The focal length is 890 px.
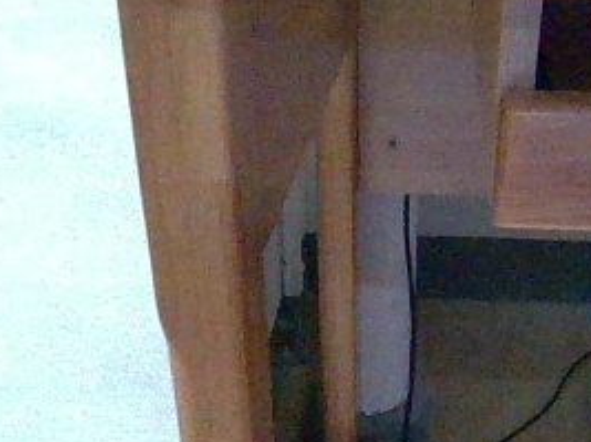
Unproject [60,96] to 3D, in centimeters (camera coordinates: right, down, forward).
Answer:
(-16.7, -8.8, 67.8)

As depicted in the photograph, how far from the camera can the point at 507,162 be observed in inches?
11.82

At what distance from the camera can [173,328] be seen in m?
0.387

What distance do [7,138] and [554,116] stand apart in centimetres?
50.5

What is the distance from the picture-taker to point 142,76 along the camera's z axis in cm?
33.9

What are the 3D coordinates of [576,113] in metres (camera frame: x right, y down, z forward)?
(0.093, -0.036, 0.289)

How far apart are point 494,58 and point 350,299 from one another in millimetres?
628

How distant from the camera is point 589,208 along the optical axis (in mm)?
302

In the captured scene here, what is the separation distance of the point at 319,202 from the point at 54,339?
27.6 centimetres

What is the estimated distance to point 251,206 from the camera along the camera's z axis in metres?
0.387

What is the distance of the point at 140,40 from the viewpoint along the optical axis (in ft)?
1.089

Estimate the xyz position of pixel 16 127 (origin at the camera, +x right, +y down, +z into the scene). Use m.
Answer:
(-0.203, -0.067, 0.693)

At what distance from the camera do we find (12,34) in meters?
0.665

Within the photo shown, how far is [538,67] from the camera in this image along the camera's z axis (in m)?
0.305

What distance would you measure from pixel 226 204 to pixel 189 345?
7.0 centimetres

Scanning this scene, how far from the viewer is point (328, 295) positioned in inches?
36.15
